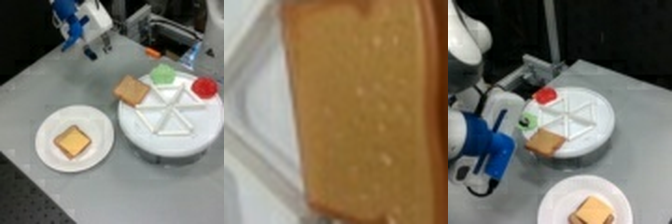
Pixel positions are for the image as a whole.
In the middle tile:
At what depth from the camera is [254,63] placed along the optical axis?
0.240 meters

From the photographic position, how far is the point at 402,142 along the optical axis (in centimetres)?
16.1

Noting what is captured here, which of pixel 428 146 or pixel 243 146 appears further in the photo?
pixel 243 146

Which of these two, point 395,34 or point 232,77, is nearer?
point 395,34

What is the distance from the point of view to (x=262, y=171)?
0.234m

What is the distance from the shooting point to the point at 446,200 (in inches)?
5.95

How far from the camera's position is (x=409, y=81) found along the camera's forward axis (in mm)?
155

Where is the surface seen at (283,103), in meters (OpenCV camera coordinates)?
(-0.022, -0.004, 0.236)

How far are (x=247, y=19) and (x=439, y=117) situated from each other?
0.098 meters

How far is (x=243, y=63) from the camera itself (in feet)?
0.781

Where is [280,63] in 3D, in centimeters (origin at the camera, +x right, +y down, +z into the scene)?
(-2.3, -2.0, 23.3)

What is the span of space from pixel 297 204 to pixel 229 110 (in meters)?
0.064

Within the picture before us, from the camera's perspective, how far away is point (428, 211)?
0.156 meters

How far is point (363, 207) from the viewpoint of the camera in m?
0.183

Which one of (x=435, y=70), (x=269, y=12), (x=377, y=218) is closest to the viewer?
(x=435, y=70)

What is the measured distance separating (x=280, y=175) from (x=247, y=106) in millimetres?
40

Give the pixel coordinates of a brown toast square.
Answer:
(381,106)
